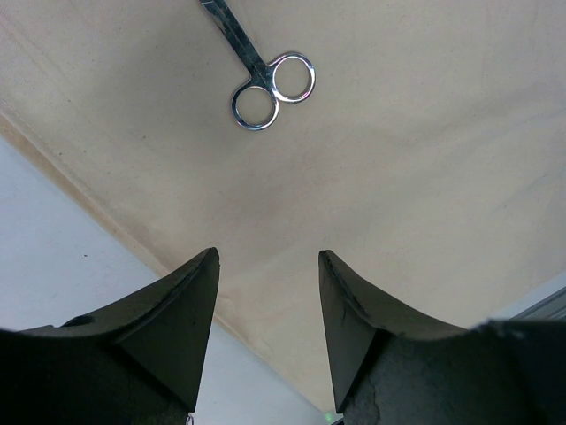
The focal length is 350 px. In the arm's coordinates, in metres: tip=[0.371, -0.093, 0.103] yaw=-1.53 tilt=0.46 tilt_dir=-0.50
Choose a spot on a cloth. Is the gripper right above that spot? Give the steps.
Cloth: pixel (417, 167)
Spot straight below the gripper: (242, 181)
Gap right in the picture ≈ 0.128 m
Gap up in the picture ≈ -0.003 m
Picture right, in the arm's axes = (cos(yaw), sin(yaw)) = (cos(-1.53), sin(-1.53)) = (0.041, -0.999)
Picture up, in the arm's axes = (-sin(yaw), cos(yaw)) = (0.999, 0.041)
Move = gap right · picture right + gap up · picture up = 0.128 · (0.041, -0.999) + (-0.003) · (0.999, 0.041) = (0.002, -0.128) m
Goal = tip + move = (0.371, -0.093) + (0.002, -0.128) = (0.373, -0.221) m
Distance to move = √(0.002² + (-0.128)²) = 0.128 m
Lined up (within 0.02 m)? 0.128 ≥ 0.02, so no
